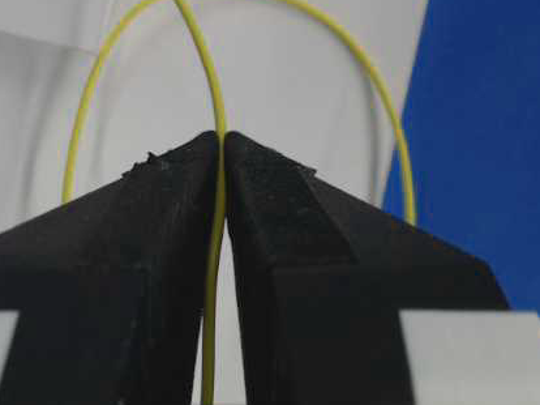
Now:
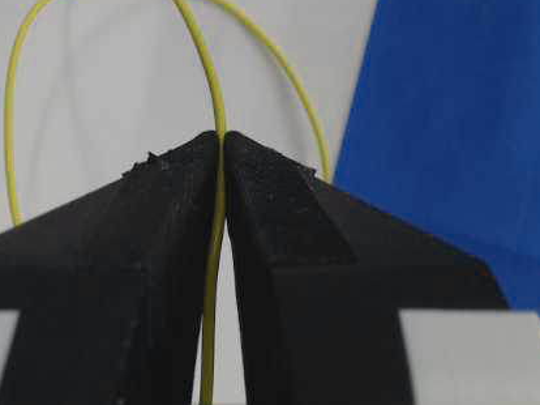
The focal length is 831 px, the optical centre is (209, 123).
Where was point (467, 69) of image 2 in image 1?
[512, 181]
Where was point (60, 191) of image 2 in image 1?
hidden
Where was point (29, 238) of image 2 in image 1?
on the gripper
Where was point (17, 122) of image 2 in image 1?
out of view
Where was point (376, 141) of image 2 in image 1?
hidden
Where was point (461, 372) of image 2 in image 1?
on the gripper
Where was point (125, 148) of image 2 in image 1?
hidden
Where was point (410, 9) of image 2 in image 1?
[444, 116]
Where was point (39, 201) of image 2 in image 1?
hidden
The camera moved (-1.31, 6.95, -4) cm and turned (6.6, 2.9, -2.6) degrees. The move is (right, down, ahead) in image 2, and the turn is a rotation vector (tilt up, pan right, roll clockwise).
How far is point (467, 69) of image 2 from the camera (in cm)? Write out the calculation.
Same point in image 1: (512, 181)
Lens distortion: small
Corrected for the turn = (512, 181) rotated by (-6.6, -2.9, 2.6) degrees = (464, 289)
Shift in y = 289 - 69 = 220 px
Pixels from centre = 289 - 123 = 166 px
Depth = (focal length * move down - pixels from centre * move ahead) / shift = (831 * 6.95 - 166 * (-4)) / 220 = (5775.45 - (-664)) / 220 = 6439.45 / 220 = 29.3 cm
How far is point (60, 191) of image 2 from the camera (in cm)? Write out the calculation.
Same point in image 1: hidden, so can't triangulate
Estimated depth ~ 27.1 cm
